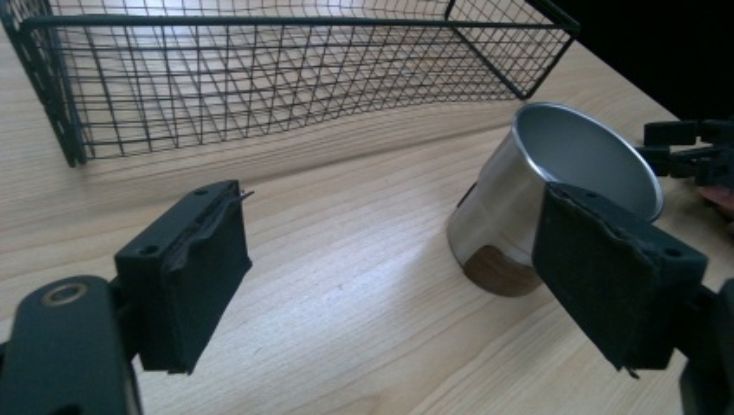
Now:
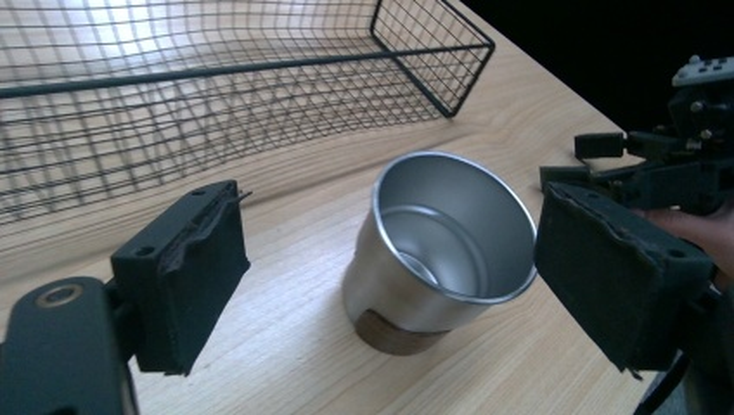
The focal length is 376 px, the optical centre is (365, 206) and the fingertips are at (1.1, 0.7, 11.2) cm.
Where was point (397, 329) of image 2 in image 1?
[513, 263]
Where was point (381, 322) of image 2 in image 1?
[498, 256]
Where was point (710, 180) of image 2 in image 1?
out of view
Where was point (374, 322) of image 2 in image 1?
[491, 257]
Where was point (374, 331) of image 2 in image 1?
[488, 266]
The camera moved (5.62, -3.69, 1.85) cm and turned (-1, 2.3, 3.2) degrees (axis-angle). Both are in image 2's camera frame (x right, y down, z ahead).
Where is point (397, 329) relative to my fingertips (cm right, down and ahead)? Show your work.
Same point in image 1: (513, 263)
Lens distortion: small
Corrected for the turn = (513, 263) rotated by (1, -2.3, -3.2) degrees = (498, 248)
Parallax in x = 498 - 397 = 101 px
Pixels from centre = 498 - 365 = 133 px
Depth = (focal length * move right - pixels from centre * move ahead) / parallax = (376 * 5.62 - 133 * 1.85) / 101 = (2113.12 - 246.05) / 101 = 1867.07 / 101 = 18.5 cm
Right of the camera = (x - centre x) * depth / focal length = (397 - 365) * 18.5 / 376 = 1.6 cm
Down from the camera = (y - centre y) * depth / focal length = (329 - 206) * 18.5 / 376 = 6.1 cm
From the fingertips = (right, down, depth) - fingertips = (1.6, 6.1, 18.5) - (1.1, 0.7, 11.2) = (0.5, 5.4, 7.3) cm
Between the fingers? no
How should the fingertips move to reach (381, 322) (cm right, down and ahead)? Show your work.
Same point in image 1: (498, 256)
Lens distortion: small
Corrected for the turn = (498, 256) rotated by (1, -2.3, -3.2) degrees = (483, 242)
Parallax in x = 483 - 381 = 102 px
Pixels from centre = 483 - 365 = 118 px
Depth = (focal length * move right - pixels from centre * move ahead) / parallax = (376 * 5.62 - 118 * 1.85) / 102 = (2113.12 - 218.3) / 102 = 1894.82 / 102 = 18.6 cm
Right of the camera = (x - centre x) * depth / focal length = (381 - 365) * 18.6 / 376 = 0.8 cm
Down from the camera = (y - centre y) * depth / focal length = (322 - 206) * 18.6 / 376 = 5.7 cm
From the fingertips = (right, down, depth) - fingertips = (0.8, 5.7, 18.6) - (1.1, 0.7, 11.2) = (-0.3, 5.0, 7.4) cm
Between the fingers? no
